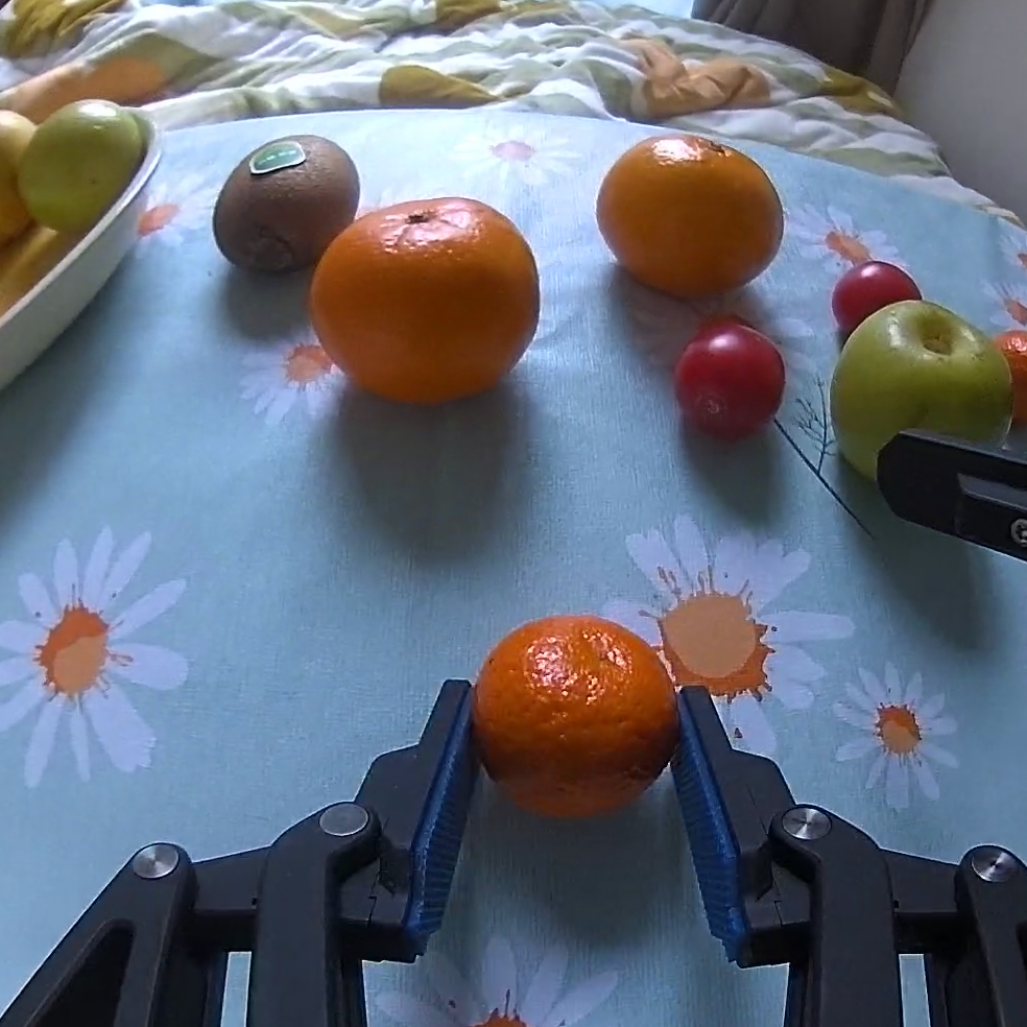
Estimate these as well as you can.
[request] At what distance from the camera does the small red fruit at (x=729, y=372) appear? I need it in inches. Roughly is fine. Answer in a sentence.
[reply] The small red fruit at (x=729, y=372) sits 6 inches from the camera.
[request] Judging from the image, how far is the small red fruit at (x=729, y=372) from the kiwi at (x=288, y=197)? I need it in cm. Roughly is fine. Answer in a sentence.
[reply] The Euclidean distance from the small red fruit at (x=729, y=372) to the kiwi at (x=288, y=197) measures 14 centimeters.
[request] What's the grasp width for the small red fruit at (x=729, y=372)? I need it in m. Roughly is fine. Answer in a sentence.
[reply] Width-wise, the small red fruit at (x=729, y=372) comes in at 0.03 meters.
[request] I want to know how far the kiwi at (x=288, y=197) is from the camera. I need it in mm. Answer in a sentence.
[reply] The distance from the camera to the kiwi at (x=288, y=197) is 158 millimeters.
